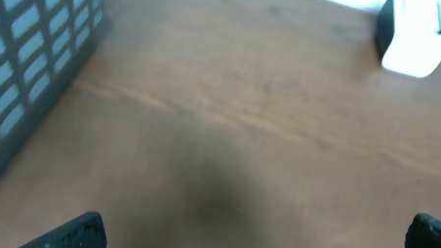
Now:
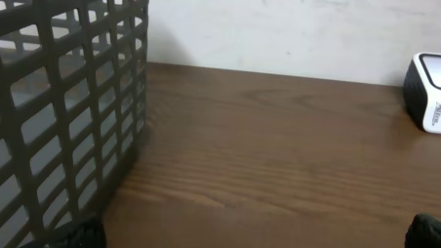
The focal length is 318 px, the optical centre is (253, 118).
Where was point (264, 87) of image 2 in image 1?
out of view
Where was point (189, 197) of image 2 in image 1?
[144, 98]
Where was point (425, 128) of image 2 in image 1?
[383, 64]
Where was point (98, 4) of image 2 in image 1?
out of view
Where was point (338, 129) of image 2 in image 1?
[302, 49]
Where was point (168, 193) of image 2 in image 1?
[124, 91]
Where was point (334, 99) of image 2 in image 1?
[308, 15]
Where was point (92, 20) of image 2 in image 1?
out of view
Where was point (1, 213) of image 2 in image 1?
out of view
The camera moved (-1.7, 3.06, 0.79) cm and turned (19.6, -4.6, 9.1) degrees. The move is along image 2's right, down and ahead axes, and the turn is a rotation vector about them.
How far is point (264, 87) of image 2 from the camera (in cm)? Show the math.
Match in image 1: out of view, so can't triangulate
Depth ≈ 55.4 cm
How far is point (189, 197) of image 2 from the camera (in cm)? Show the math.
Match in image 1: (144, 98)
Lens distortion: small
Without the rotation = (144, 98) rotated by (-19.6, 4.6, -9.1) degrees = (175, 224)
Shift in y = 224 - 197 = 27 px
Pixels from centre = 224 - 118 = 106 px
Depth = (focal length · move down - pixels from centre · move ahead) / shift = (318 · 3.06 - 106 · 0.79) / 27 = (973.08 - 83.74) / 27 = 889.34 / 27 = 32.9 cm
